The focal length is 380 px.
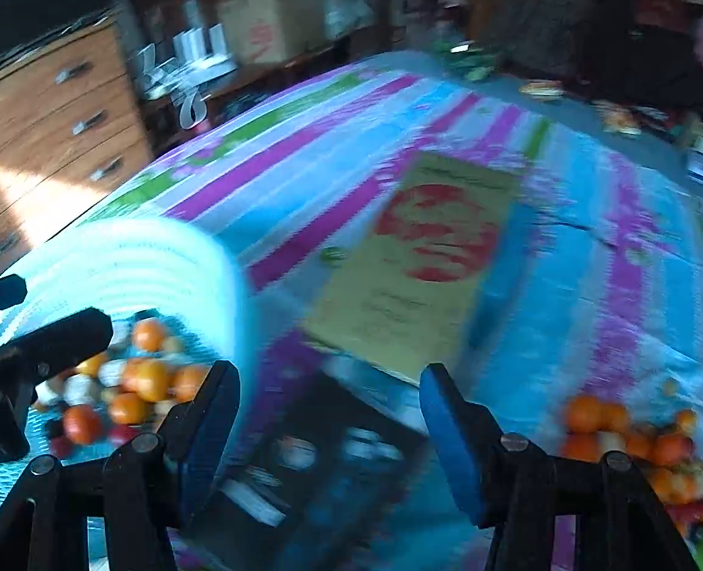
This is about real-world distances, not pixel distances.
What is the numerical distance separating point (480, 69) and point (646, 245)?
69.9 cm

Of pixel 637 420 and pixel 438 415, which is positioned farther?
pixel 637 420

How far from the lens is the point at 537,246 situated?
1.589ft

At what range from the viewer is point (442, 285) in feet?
0.966

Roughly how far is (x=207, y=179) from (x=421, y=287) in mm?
451

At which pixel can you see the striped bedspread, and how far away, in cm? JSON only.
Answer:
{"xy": [606, 295], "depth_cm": 42.5}

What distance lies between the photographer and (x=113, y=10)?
84.0cm

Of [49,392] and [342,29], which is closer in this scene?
[49,392]

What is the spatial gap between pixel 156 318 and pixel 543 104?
1042 mm

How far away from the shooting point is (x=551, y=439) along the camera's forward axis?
1.009ft

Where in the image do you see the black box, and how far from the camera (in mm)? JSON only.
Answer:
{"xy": [332, 485], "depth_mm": 213}

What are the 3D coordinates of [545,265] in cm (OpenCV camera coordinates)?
(26.2, -2.5, 45.8)

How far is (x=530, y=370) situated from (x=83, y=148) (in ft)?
4.128

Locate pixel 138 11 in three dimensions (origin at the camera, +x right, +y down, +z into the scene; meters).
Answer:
(-0.839, -1.096, 1.019)

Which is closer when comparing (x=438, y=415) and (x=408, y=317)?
(x=438, y=415)

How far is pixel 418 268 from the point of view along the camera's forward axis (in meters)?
0.307

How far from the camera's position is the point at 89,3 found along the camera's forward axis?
29.60 inches

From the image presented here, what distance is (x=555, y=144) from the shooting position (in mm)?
698

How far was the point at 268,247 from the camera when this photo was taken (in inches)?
18.64
